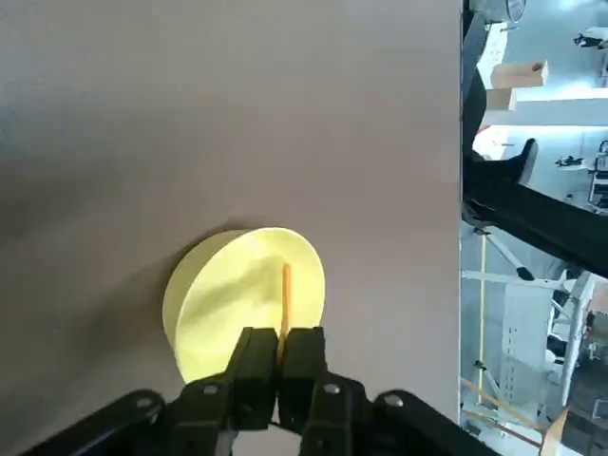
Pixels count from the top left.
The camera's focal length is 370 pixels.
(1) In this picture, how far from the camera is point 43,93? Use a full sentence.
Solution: The camera sees point 43,93 at a depth of 0.174 m.
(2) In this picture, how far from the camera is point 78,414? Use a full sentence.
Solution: The camera sees point 78,414 at a depth of 0.215 m.
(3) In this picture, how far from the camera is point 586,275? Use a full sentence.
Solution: The camera sees point 586,275 at a depth of 1.937 m.
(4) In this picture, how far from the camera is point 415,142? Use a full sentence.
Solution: The camera sees point 415,142 at a depth of 0.415 m.
